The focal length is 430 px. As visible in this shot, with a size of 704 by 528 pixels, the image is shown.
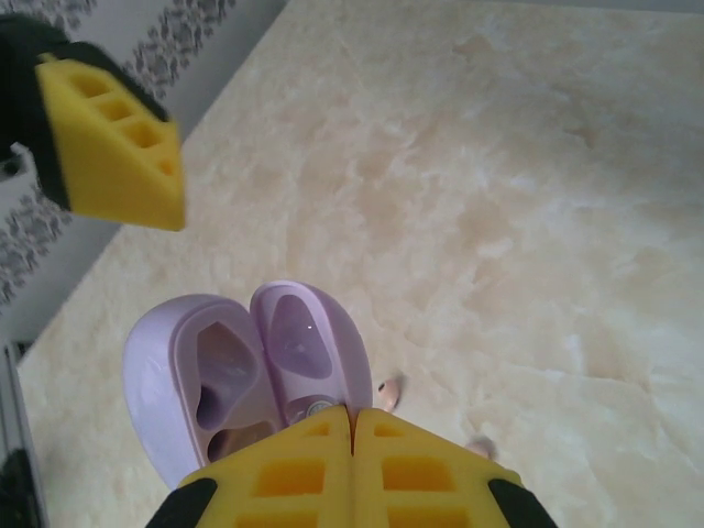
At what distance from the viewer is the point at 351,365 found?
0.317ft

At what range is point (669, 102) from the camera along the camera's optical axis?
0.958ft

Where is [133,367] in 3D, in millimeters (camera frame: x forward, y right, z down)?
(95, -48, 22)

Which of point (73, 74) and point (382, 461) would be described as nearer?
point (382, 461)

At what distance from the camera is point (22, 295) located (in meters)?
0.659

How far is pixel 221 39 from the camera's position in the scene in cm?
67.2

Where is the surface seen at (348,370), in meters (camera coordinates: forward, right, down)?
(0.096, -0.001, 0.022)

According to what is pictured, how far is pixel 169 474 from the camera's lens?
0.093 meters

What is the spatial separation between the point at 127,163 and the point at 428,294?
0.239m

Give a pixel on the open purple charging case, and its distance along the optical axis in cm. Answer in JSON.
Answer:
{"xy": [243, 369], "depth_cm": 10.7}

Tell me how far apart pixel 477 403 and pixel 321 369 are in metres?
0.210

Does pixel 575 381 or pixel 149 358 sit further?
pixel 575 381

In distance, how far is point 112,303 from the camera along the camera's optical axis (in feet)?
1.848

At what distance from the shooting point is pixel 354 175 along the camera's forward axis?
424 millimetres

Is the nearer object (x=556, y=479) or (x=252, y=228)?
(x=556, y=479)

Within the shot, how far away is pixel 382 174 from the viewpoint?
15.94 inches

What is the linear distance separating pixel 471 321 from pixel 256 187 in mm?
304

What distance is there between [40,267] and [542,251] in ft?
2.324
